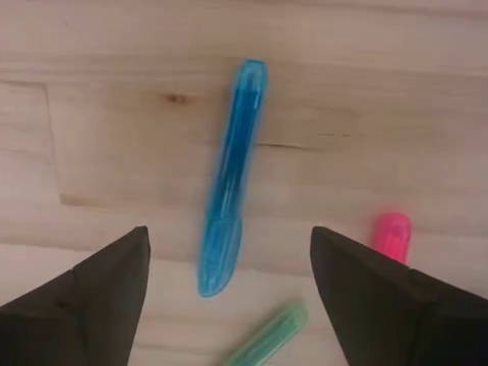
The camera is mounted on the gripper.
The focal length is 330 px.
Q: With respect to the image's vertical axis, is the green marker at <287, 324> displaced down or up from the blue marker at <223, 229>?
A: down
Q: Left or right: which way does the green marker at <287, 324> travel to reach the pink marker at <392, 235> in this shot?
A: right
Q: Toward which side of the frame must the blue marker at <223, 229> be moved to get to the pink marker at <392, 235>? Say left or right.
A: right
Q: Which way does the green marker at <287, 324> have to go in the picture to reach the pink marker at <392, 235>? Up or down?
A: up
